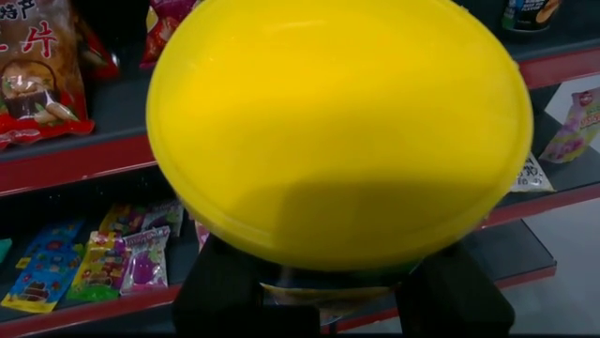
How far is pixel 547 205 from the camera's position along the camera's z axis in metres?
0.753

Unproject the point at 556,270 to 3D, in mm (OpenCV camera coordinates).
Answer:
(880, 328, 1047)

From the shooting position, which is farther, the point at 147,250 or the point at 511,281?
the point at 511,281

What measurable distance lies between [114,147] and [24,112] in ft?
0.401

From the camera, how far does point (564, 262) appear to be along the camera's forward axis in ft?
3.880

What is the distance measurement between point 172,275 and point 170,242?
85 mm

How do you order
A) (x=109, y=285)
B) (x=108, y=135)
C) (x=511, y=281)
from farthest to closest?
(x=511, y=281), (x=109, y=285), (x=108, y=135)

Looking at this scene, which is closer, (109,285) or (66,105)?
(66,105)

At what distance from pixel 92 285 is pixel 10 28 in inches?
21.75

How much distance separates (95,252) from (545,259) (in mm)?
1406

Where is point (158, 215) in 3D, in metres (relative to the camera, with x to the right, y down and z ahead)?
(-0.371, 0.105, 0.791)

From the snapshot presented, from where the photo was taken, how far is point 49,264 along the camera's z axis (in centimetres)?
75.6

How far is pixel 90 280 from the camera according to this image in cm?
70.4

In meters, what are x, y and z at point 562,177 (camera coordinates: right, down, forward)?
(0.676, 0.006, 0.782)

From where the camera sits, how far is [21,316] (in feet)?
2.428

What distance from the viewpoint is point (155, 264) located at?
2.238ft

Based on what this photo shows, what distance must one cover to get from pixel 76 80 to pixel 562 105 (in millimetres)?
1021

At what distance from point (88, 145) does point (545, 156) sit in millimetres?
1018

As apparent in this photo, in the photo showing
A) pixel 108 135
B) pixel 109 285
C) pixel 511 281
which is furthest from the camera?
pixel 511 281

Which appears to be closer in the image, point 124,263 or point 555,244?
point 124,263

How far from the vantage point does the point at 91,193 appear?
2.819ft

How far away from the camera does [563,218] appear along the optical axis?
129.4 centimetres

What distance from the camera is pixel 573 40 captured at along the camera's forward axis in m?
0.410
